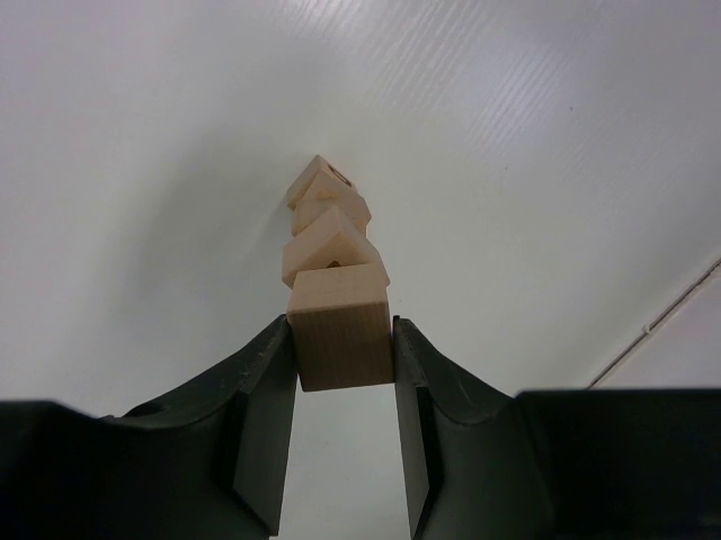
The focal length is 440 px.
Between the surface at (x=362, y=522) and the top block at (x=340, y=339), which is at greater depth? -> The surface at (x=362, y=522)
Between the surface at (x=659, y=172) and the surface at (x=301, y=27), which is at greater depth? -> The surface at (x=659, y=172)
The top block at (x=340, y=339) from the surface at (x=659, y=172), distance? No need to be exact. -> 28 centimetres
Give an estimate of the distance between the surface at (x=177, y=173) and the surface at (x=569, y=18). No need to be exact. -> 24 centimetres
Estimate depth: the surface at (x=569, y=18). No need to be exact. -> 24 centimetres
Compute the depth of the surface at (x=177, y=173) in camera coordinates. No need to be exact. -> 25 centimetres
From this vantage point, how far off is the surface at (x=279, y=56)? No need to be exact. -> 23 centimetres
Need depth of the surface at (x=69, y=158) from the camera. No need to be exact. -> 24 centimetres
